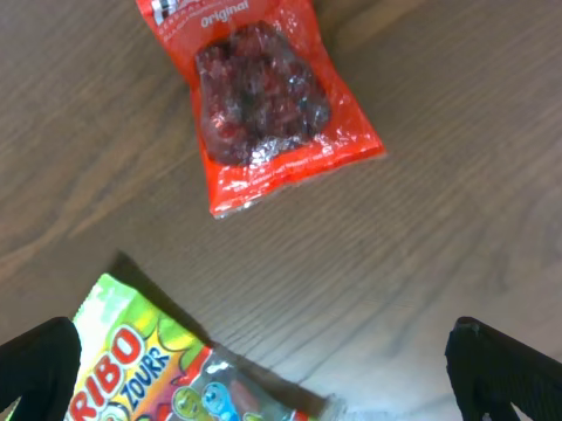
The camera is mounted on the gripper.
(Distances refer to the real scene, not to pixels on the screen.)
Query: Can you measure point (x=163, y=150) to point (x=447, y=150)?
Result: It comes to 0.185 m.
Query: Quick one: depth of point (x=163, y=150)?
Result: About 0.256 m.
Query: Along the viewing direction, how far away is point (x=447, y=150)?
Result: Estimated at 0.241 m.
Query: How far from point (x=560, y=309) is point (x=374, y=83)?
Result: Roughly 0.177 m.
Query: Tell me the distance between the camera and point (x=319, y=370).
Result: It's about 0.244 m away.
